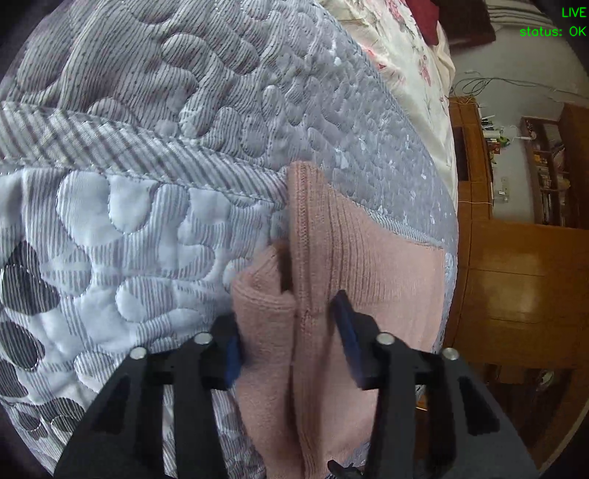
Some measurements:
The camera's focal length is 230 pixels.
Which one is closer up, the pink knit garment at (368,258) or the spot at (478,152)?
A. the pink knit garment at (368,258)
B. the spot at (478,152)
A
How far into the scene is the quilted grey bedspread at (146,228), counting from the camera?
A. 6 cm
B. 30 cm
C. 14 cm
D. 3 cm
A
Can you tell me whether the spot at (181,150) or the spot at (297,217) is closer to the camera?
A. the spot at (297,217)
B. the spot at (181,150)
B
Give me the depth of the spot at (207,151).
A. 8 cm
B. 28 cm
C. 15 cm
A
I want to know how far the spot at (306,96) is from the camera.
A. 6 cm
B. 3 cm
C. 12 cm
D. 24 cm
C
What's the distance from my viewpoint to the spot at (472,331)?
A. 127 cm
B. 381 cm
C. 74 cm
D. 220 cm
A
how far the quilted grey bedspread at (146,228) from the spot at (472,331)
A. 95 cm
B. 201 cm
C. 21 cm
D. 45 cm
B
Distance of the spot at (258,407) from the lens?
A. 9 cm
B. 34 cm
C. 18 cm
A
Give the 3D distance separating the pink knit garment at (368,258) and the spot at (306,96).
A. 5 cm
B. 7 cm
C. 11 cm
C
